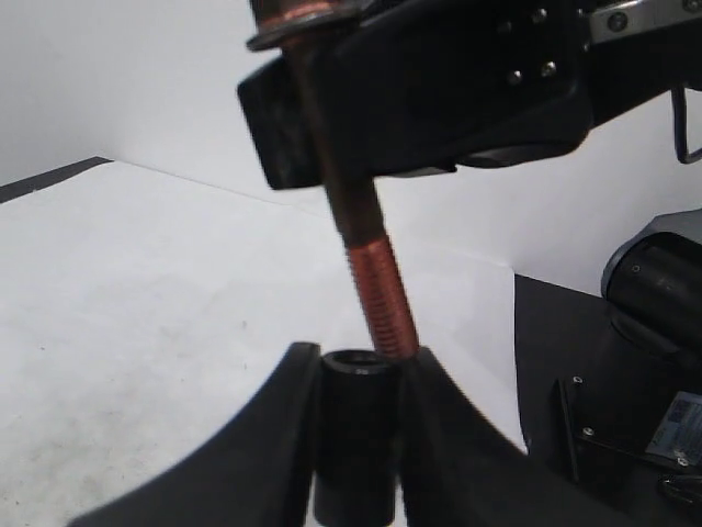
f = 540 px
Looking at the spot at pixel column 113, row 231 and the upright black sleeve at column 357, row 440, the camera sits closer to the upright black sleeve at column 357, row 440.
The camera is separated from the spot at pixel column 436, row 366 by 0.105 m.
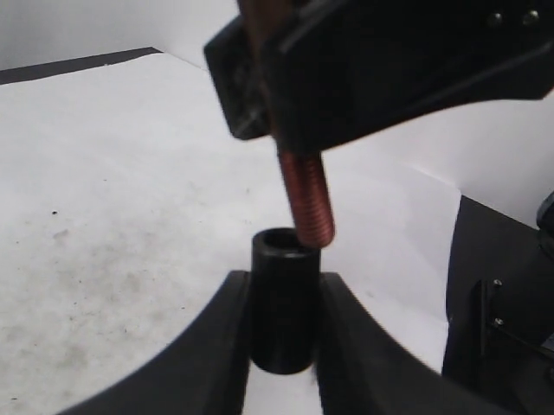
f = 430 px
Looking at the black sleeve at column 279, row 259 and the spot at pixel column 83, row 27, the camera sits closer to the black sleeve at column 279, row 259.
The camera is separated from the spot at pixel column 424, row 102 by 0.088 m.
